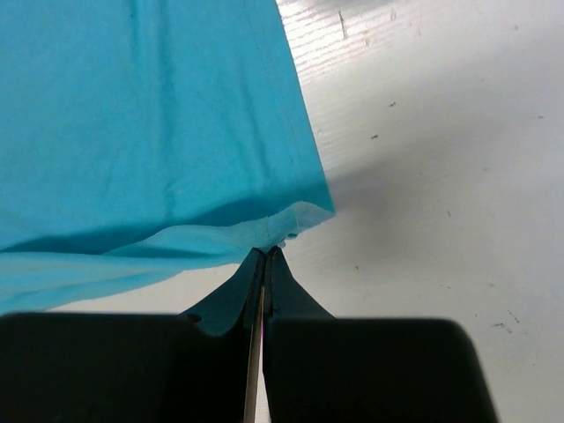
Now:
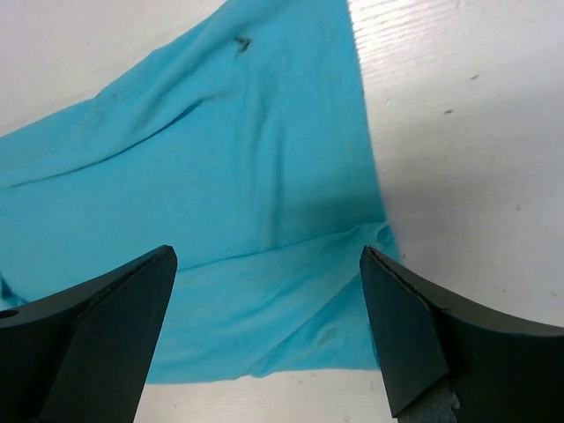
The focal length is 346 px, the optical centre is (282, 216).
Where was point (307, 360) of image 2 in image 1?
hidden
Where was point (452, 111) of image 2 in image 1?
[377, 136]
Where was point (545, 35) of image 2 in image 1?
[444, 65]
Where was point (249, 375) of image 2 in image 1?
hidden
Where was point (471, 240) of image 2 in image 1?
[413, 247]
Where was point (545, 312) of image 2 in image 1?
[486, 301]
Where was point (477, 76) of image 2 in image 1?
[394, 104]
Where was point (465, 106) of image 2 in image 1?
[388, 130]
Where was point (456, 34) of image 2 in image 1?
[369, 69]
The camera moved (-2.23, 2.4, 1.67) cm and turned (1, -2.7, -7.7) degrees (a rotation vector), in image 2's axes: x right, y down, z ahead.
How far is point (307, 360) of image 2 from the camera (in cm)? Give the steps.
In image 1: hidden, so can't triangulate
Estimated depth ≈ 29.4 cm
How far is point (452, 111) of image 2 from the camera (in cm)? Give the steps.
In image 1: (377, 136)
Lens distortion: small
With the camera's turn undone = (377, 136) rotated by (-1, 2.7, 7.7) degrees = (404, 156)
Parallax in x = 404 − 452 = -48 px
Pixels from centre = 404 − 282 = 122 px
Depth = (focal length × move right − pixels from centre × move ahead) ÷ parallax = (346 × (-2.23) − 122 × 1.67) ÷ (-48) = (-771.58 − 203.74) ÷ (-48) = -975.32 ÷ (-48) = 20.3 cm
